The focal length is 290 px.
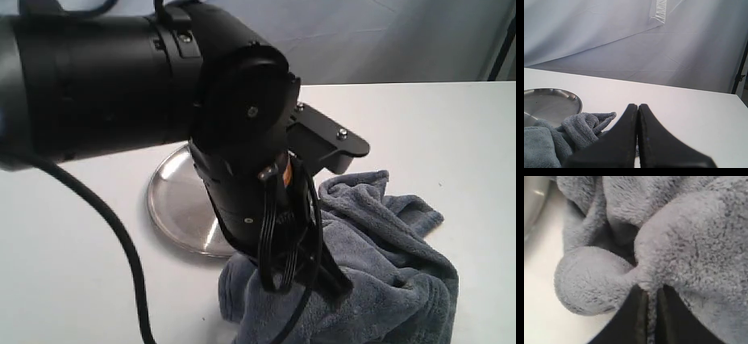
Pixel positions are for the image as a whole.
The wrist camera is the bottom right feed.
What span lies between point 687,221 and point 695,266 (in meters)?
0.02

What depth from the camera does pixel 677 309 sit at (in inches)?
3.71

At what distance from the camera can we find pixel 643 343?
3.40 inches

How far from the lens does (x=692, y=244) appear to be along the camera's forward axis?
0.412 feet

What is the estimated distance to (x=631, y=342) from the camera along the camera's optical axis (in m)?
0.08

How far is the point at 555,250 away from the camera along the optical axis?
0.868 ft

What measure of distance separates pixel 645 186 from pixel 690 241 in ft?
0.18

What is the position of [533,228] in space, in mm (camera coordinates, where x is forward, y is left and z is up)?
(260, 89, 28)

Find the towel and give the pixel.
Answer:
(698, 199)

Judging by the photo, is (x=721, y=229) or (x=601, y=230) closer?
(x=721, y=229)

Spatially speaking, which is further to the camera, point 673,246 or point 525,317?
point 525,317

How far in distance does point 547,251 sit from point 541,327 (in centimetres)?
7.2

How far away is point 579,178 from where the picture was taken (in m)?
0.19

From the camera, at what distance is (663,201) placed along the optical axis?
16.3 cm

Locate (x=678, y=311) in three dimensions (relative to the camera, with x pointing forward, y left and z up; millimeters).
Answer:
(93, -14, -16)

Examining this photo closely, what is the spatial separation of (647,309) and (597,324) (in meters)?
0.19

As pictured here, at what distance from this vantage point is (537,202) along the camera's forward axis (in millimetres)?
248

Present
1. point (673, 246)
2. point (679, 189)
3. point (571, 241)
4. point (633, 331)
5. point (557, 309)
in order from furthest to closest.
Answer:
point (557, 309) → point (571, 241) → point (679, 189) → point (673, 246) → point (633, 331)
